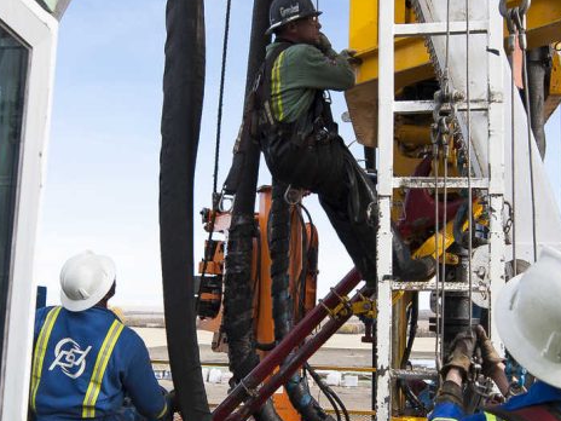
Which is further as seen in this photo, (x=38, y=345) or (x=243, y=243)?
(x=243, y=243)

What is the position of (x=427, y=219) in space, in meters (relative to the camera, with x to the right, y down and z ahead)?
(0.86, 0.05, 5.00)

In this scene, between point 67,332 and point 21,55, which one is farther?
point 67,332

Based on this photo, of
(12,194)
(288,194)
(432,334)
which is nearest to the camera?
(12,194)

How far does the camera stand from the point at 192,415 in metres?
3.98

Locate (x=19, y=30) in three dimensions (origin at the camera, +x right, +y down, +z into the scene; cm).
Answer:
(-56, -39, 192)

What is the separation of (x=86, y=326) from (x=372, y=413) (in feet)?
13.6

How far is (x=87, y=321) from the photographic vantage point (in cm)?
428

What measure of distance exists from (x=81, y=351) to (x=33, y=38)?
2503 millimetres

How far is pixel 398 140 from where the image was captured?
643cm

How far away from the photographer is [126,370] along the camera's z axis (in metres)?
4.27

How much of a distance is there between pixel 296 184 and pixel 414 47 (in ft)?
3.49

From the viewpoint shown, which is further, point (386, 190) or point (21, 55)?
point (386, 190)

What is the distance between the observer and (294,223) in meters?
7.52

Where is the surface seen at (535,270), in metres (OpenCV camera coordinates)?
(0.68, 0.16, 2.28)

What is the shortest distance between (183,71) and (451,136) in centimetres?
119

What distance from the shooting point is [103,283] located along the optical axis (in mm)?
4315

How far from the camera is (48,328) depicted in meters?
4.27

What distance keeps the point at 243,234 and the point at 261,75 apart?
122cm

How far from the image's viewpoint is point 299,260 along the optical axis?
759 centimetres

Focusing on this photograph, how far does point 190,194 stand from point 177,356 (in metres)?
0.70

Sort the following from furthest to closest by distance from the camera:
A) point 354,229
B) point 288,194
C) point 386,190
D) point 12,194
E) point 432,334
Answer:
point 288,194 > point 354,229 > point 432,334 > point 386,190 > point 12,194

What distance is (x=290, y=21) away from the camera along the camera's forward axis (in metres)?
4.61
